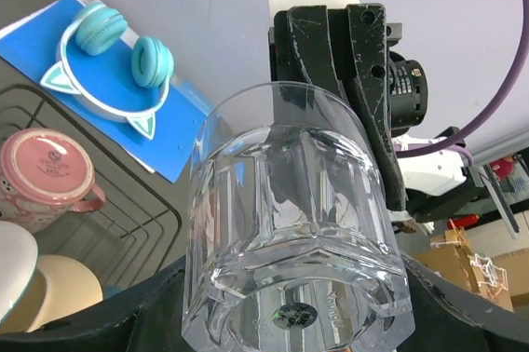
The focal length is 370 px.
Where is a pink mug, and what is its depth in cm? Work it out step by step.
Pixel: (42, 169)
Edge pixels: (20, 130), (53, 220)
Span in the image = √((53 - 20)² + (220 - 130)²) = 96 px
Actual span ≈ 10.1 cm
Depth = focal length · actual span / span in the image = 370 · 10.1 / 96 = 38.9 cm
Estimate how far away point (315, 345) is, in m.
0.10
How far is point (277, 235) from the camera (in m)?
0.09
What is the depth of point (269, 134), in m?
0.12
